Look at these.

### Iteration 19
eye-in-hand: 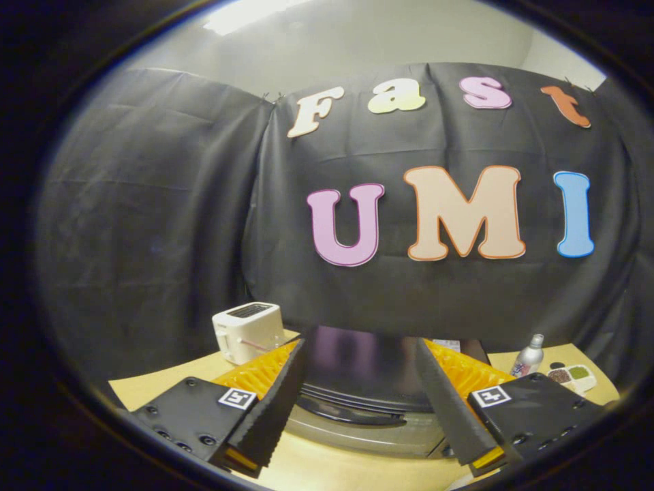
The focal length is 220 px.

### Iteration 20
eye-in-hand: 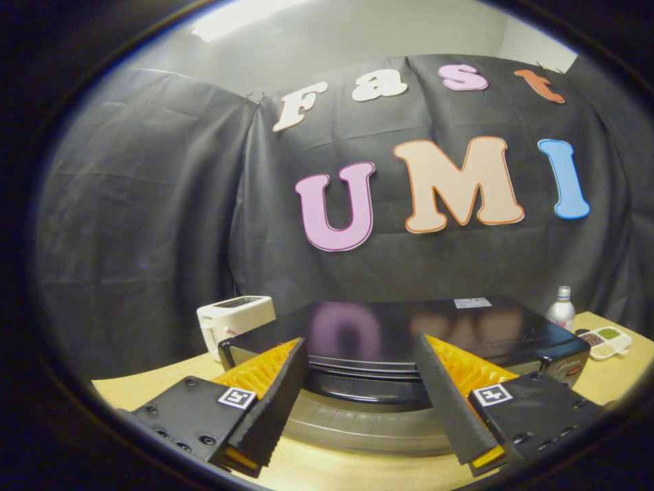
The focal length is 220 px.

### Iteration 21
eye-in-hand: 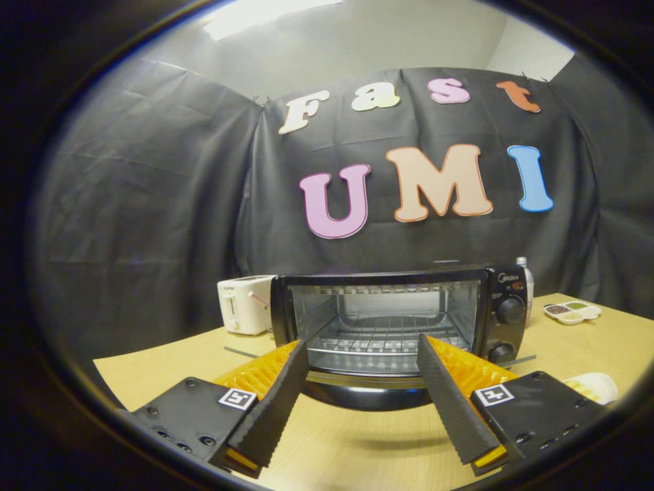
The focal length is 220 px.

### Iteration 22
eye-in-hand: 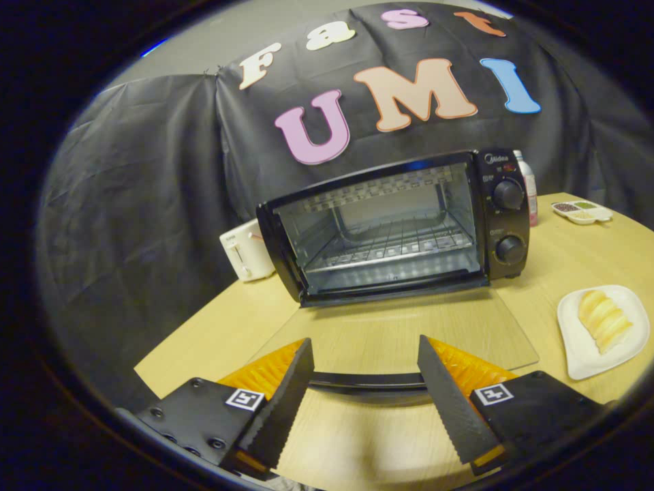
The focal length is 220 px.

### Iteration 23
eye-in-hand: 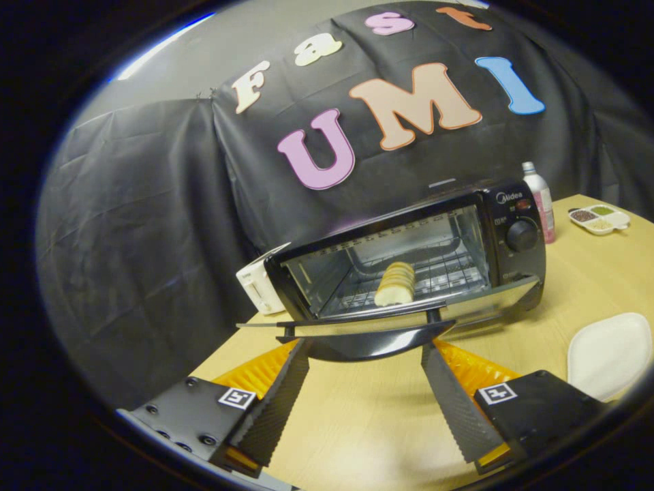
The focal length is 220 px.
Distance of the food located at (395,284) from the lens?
about 10.6 inches
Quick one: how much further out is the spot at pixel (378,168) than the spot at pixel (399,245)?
about 8.1 inches
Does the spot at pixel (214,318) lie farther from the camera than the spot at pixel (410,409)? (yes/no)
yes
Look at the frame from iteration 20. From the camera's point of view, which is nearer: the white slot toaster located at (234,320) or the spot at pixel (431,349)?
the spot at pixel (431,349)
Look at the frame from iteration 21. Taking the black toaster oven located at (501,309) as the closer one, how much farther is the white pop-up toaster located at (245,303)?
about 14.2 inches
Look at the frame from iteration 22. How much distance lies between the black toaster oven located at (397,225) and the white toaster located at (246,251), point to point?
about 15.6 inches
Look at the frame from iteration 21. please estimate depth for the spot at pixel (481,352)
about 8.0 inches
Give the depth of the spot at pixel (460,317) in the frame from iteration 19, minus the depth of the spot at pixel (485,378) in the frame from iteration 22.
18.1 inches
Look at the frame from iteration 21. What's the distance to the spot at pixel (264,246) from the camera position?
about 38.4 inches
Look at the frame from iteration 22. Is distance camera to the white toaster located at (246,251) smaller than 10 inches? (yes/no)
no
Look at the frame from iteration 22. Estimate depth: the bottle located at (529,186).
about 12.1 inches
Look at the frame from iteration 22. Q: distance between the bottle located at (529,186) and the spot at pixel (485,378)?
about 18.8 inches
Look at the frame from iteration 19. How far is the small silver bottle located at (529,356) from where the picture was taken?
about 9.1 inches
